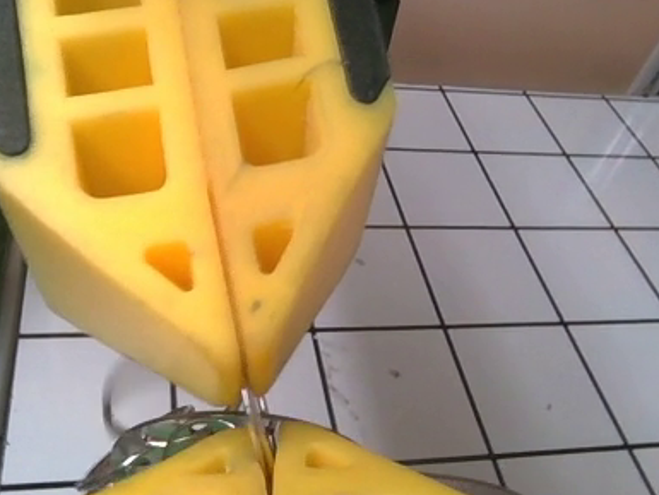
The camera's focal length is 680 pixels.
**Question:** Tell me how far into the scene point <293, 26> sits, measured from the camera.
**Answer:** About 9 cm

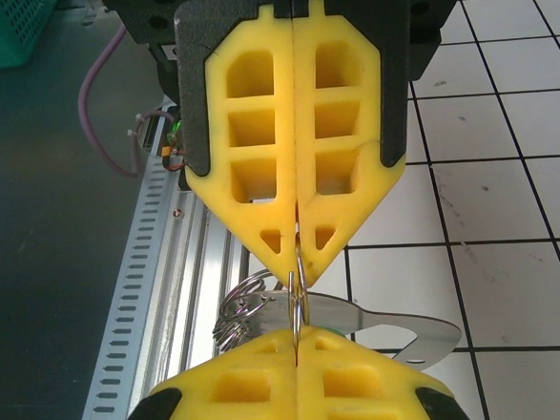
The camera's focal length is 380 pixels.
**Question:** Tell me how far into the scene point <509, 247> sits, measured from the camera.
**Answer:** About 36 cm

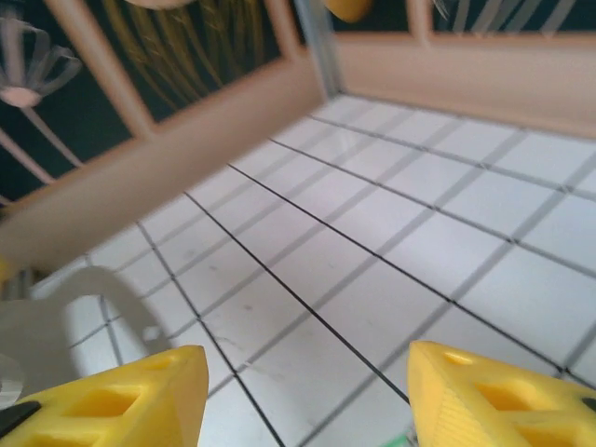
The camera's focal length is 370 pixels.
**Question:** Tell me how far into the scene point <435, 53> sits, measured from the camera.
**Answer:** About 61 cm

